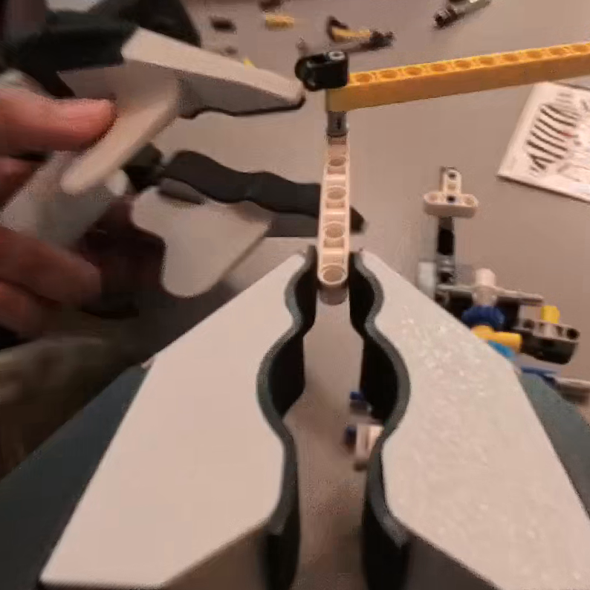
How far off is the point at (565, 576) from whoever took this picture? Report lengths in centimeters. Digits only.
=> 6.2
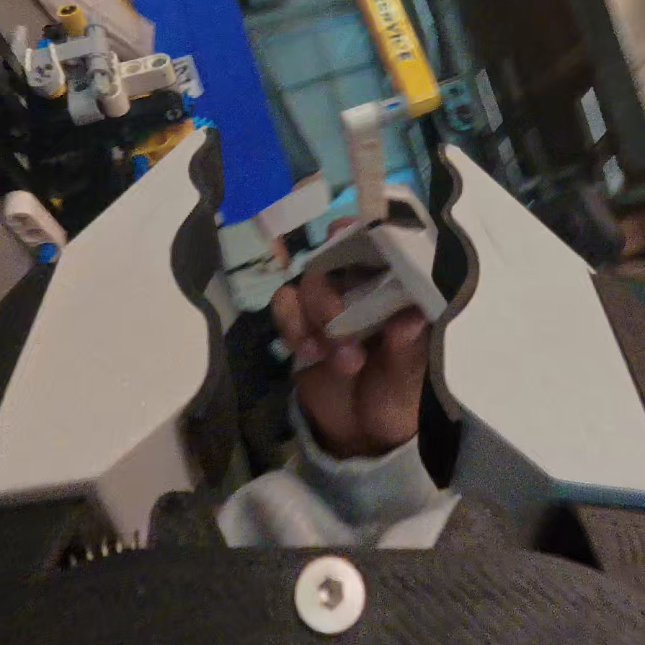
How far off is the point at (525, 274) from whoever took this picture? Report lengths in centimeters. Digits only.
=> 9.1
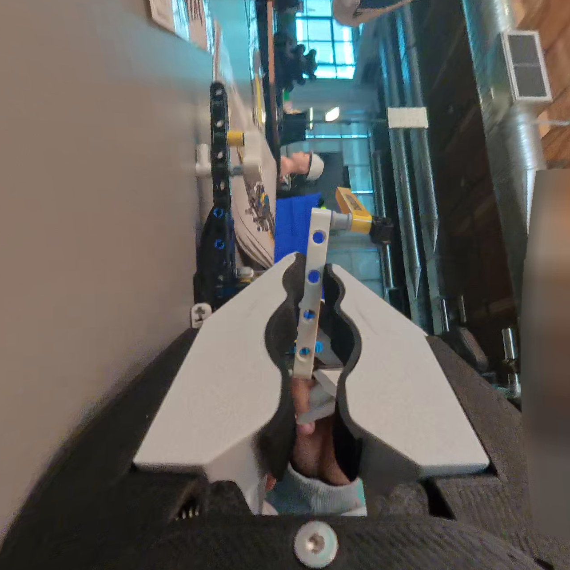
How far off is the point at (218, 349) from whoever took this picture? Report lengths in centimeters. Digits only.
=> 9.2
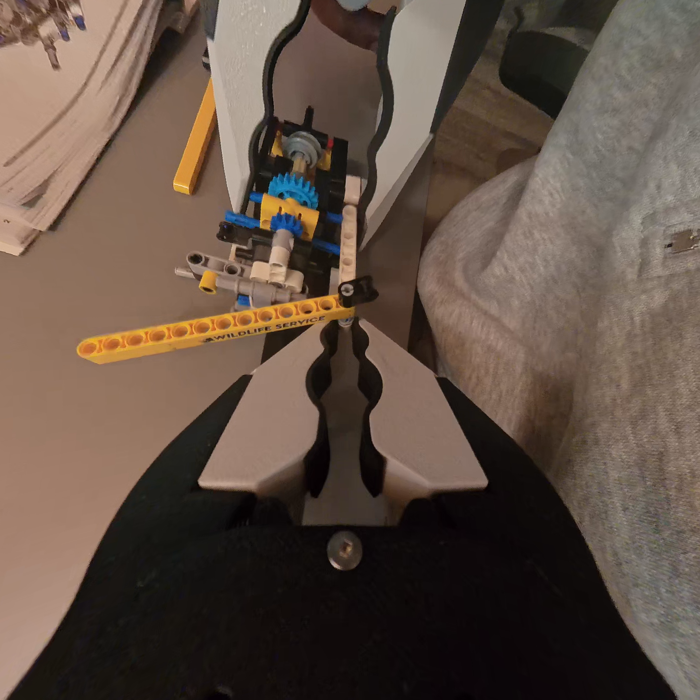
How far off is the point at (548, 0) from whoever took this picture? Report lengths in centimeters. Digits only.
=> 21.2
